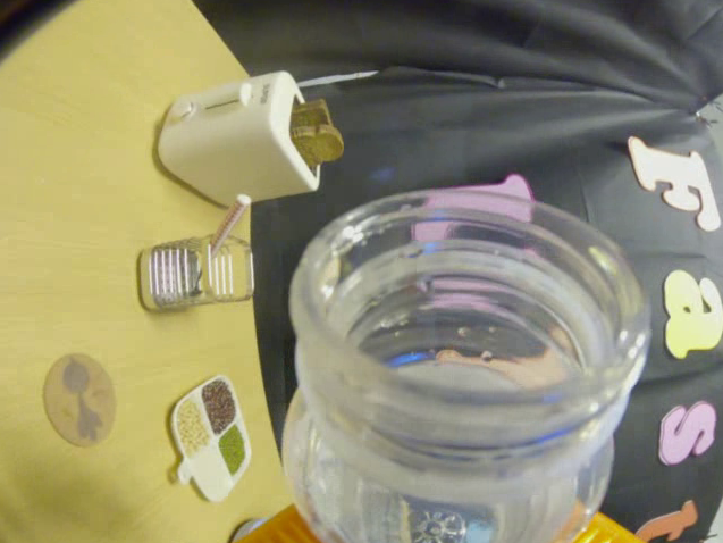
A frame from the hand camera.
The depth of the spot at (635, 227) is 74.8 cm.
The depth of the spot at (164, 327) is 38.6 cm.
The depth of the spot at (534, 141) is 81.3 cm.
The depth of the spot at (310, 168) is 51.9 cm.
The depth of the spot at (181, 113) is 37.8 cm.
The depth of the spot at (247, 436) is 48.7 cm.
